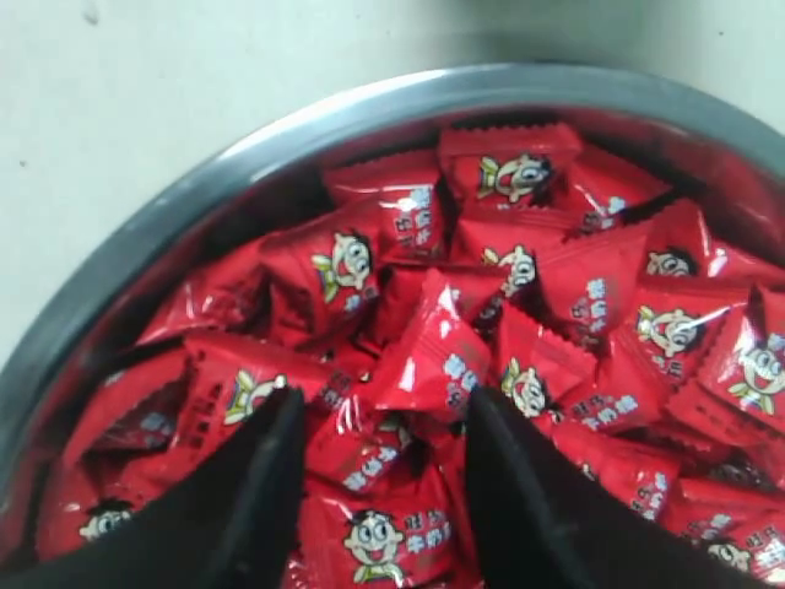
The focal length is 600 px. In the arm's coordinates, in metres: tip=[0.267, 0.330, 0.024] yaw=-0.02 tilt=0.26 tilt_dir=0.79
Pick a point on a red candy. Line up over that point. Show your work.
Red candy: at (503, 166)
Going straight down, the gripper lands at: (372, 394)
Error right in the picture ≈ 0.027 m
Error up in the picture ≈ 0.053 m
Picture right, in the arm's axes = (cos(yaw), sin(yaw)) = (cos(-0.02), sin(-0.02)) = (1.000, -0.020)
Picture up, in the arm's axes = (-sin(yaw), cos(yaw)) = (0.020, 1.000)
Move = error right × picture right + error up × picture up = 0.027 × (1.000, -0.020) + 0.053 × (0.020, 1.000) = (0.028, 0.052) m
Goal = tip + move = (0.267, 0.330) + (0.028, 0.052) = (0.295, 0.382) m
Distance to move = √(0.028² + 0.052²) = 0.059 m
Lined up before the move (within 0.02 m)? 0.059 ≥ 0.02, so no
